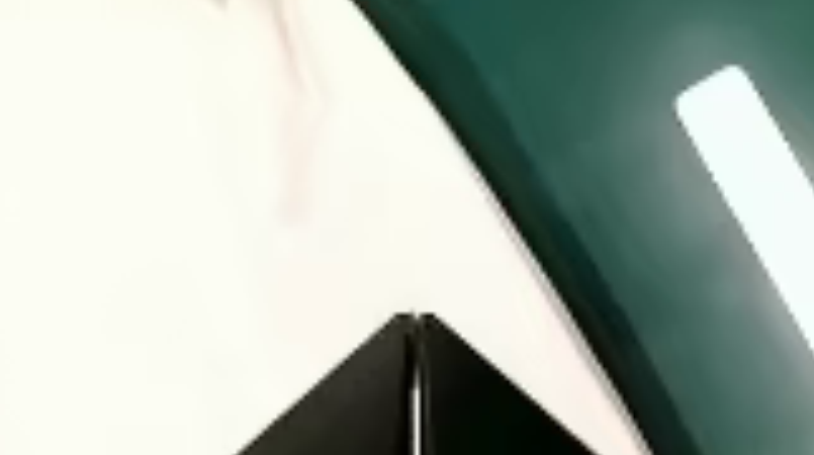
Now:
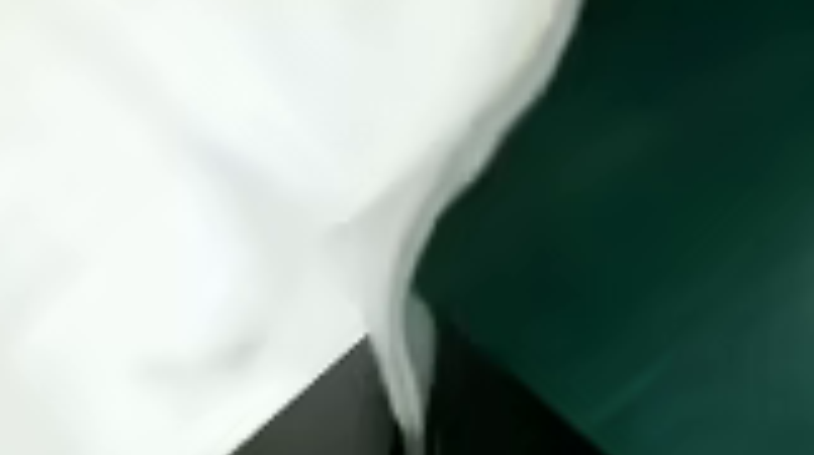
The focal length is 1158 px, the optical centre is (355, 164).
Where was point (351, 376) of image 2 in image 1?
on the gripper
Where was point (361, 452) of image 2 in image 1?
on the gripper
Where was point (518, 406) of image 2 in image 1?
on the gripper
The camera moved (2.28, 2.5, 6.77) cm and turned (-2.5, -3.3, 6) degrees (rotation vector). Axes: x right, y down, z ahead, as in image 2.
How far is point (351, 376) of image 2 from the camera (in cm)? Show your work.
Same point in image 1: it moves with the camera, so can't triangulate
Depth ~ 14.1 cm
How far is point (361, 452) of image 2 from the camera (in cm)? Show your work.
Same point in image 1: it moves with the camera, so can't triangulate
Depth ~ 12.0 cm
